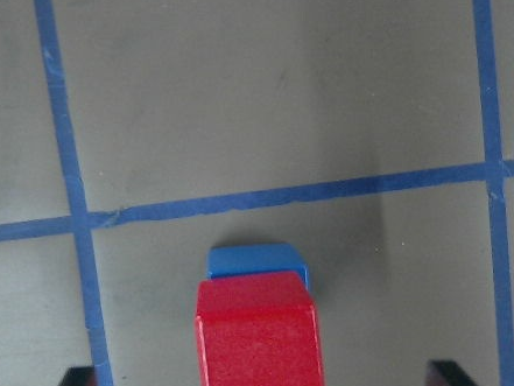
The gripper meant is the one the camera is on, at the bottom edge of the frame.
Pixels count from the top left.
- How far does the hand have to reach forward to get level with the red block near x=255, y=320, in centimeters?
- Something like 5.4 centimeters.
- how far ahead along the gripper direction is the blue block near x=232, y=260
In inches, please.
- Around 4.8 inches forward.
